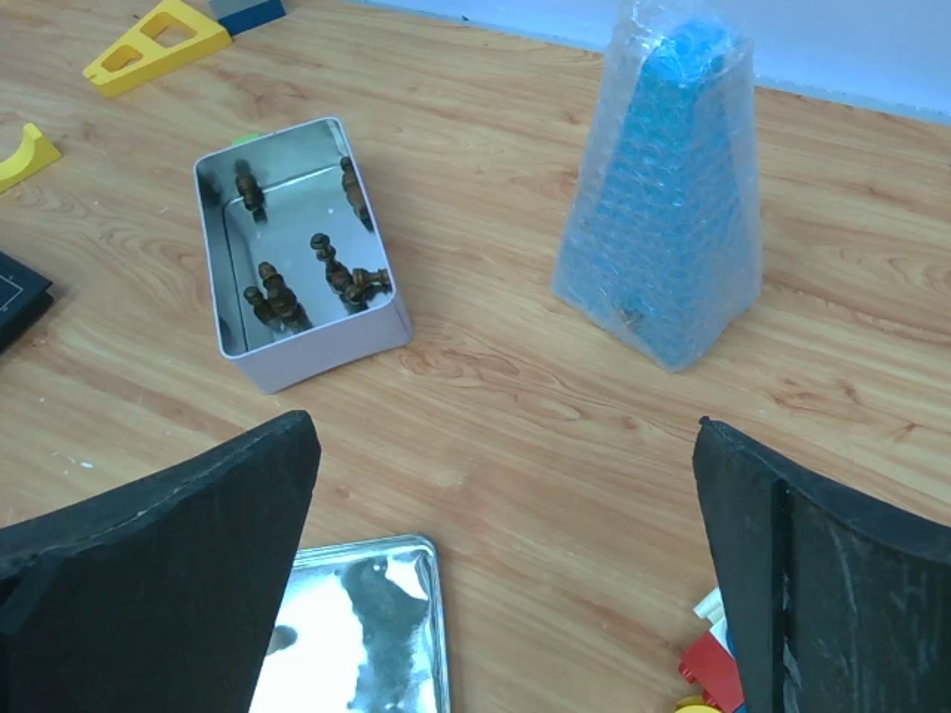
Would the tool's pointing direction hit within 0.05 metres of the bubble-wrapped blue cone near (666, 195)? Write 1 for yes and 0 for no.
0

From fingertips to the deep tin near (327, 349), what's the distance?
0.290 metres

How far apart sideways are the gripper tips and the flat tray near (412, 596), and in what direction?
left: 0.060 metres

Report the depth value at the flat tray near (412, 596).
0.358 metres

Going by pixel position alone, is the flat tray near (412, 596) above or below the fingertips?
below

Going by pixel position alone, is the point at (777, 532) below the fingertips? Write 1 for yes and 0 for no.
1

